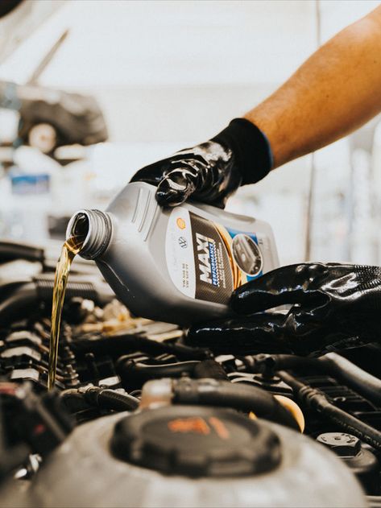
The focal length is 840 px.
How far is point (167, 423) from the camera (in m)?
0.53
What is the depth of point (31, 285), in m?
1.07
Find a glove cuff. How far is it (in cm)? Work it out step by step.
Position in the image: (247, 149)
Edges: (231, 121), (263, 177)
Span in pixels = √((263 - 231)² + (177 - 121)²) = 64 px
True span ≈ 7.5 cm
Depth = focal length × true span / span in pixels = 840 × 7.5 / 64 = 98.4 cm
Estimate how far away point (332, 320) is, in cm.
79.3
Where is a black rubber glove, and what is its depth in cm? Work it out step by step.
Position in the image: (212, 167)
Edges: (131, 181), (268, 146)
Span in pixels = √((268 - 131)² + (181 - 146)²) = 141 px
True span ≈ 15.8 cm
Depth = focal length × true span / span in pixels = 840 × 15.8 / 141 = 94.1 cm
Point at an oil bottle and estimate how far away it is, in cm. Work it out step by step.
Position in the image: (173, 254)
Edges: (67, 235), (275, 267)
Span in pixels = √((275 - 67)² + (267 - 235)²) = 210 px
True span ≈ 21.1 cm
Depth = focal length × true span / span in pixels = 840 × 21.1 / 210 = 84.4 cm
